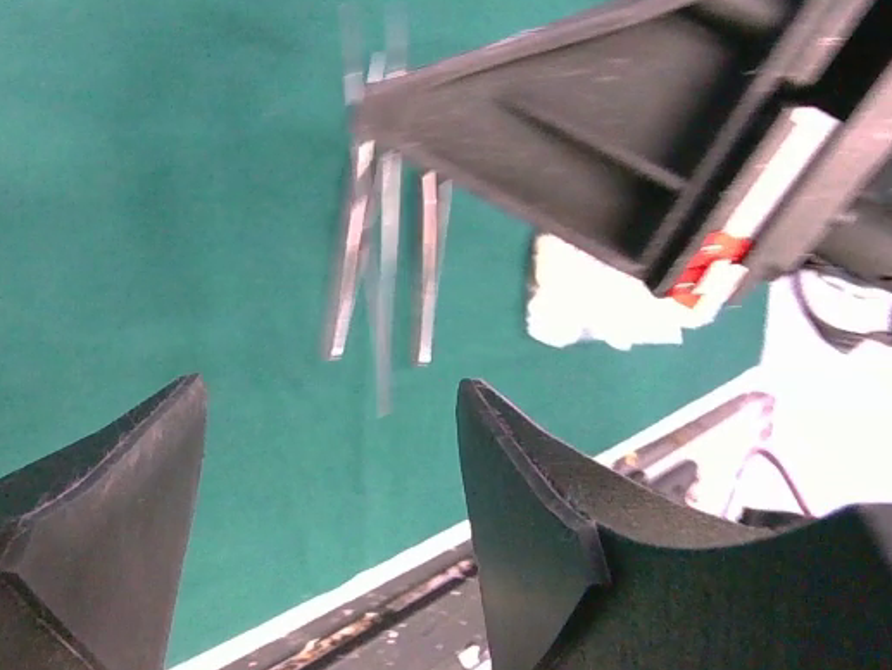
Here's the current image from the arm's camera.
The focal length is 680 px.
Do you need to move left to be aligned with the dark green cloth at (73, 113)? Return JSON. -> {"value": true}
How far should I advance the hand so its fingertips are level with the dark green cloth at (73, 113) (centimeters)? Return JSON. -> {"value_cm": 10.4}
